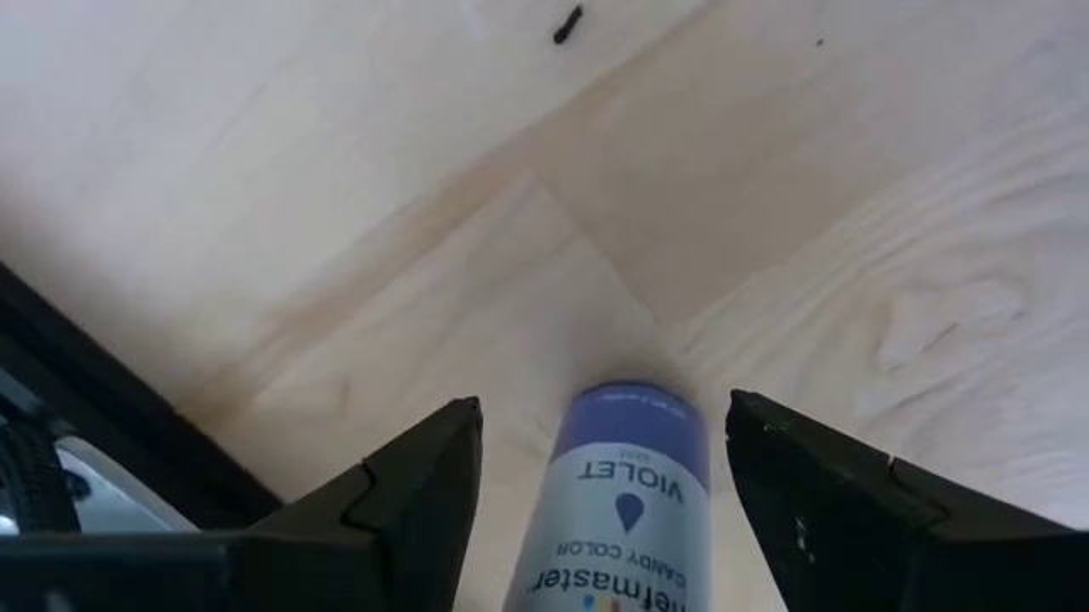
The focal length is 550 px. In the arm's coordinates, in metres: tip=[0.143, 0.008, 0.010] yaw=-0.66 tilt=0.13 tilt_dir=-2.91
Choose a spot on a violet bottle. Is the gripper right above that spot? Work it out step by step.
Violet bottle: at (621, 512)
Going straight down, the gripper lands at: (600, 351)
Error right in the picture: about 0.004 m
Error up in the picture: about -0.010 m
Picture right, in the arm's axes = (cos(yaw), sin(yaw)) = (cos(-0.66), sin(-0.66)) = (0.790, -0.613)
Picture up, in the arm's axes = (-sin(yaw), cos(yaw)) = (0.613, 0.790)
Move = error right * picture right + error up * picture up = 0.004 * (0.790, -0.613) + (-0.010) * (0.613, 0.790) = (-0.003, -0.010) m
Goal = tip + move = (0.143, 0.008) + (-0.003, -0.010) = (0.140, -0.002) m
Distance to move = sqrt((-0.003)^2 + (-0.010)^2) = 0.010 m
Lined up (within 0.02 m)? 0.010 < 0.02, so yes
